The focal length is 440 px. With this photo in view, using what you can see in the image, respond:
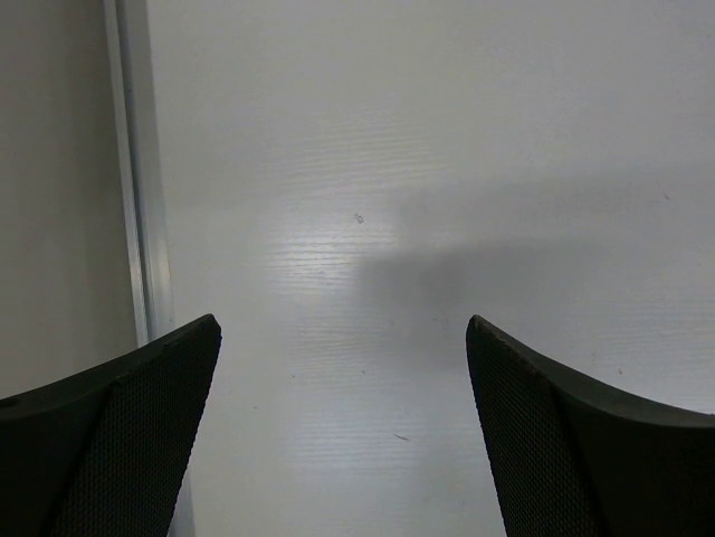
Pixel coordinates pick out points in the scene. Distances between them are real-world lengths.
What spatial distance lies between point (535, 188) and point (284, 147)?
0.186 meters

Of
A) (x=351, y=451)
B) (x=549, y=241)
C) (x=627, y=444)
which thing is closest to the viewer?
(x=627, y=444)

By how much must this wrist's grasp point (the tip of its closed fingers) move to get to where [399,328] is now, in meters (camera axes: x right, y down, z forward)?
(0.037, 0.025, 0.179)

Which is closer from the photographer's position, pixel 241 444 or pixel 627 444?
pixel 627 444

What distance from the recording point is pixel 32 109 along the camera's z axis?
1.094 ft

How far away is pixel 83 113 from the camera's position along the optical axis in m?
0.347

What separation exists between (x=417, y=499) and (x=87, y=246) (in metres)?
0.329

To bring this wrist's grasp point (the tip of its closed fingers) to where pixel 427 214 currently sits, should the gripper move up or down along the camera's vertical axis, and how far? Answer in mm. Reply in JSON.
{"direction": "up", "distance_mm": 59}

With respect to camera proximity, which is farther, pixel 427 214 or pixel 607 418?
pixel 427 214

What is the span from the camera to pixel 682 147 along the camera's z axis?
296mm

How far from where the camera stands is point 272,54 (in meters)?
0.327

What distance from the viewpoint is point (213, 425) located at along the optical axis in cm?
35.2

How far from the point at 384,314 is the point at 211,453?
182 millimetres

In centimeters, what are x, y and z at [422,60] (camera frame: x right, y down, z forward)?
(4.7, -15.2, 31.4)

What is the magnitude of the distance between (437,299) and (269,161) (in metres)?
0.163

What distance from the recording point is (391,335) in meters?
0.329

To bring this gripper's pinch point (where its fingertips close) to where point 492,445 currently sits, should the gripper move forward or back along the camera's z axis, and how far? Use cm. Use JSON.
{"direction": "back", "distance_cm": 3.1}

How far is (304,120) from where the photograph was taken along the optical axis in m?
0.327

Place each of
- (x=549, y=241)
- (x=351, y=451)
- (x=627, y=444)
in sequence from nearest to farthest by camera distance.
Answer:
1. (x=627, y=444)
2. (x=549, y=241)
3. (x=351, y=451)

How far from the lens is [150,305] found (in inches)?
13.91

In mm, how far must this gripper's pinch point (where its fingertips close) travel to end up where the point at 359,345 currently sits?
188

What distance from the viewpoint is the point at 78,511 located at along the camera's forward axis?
0.076 meters

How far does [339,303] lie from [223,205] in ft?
0.384

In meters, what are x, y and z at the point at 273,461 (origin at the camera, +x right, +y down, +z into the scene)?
(-0.067, 0.150, 0.348)

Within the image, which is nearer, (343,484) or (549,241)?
(549,241)

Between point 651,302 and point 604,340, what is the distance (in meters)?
0.041

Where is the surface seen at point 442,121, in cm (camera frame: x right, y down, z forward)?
(6.1, -10.9, 31.5)
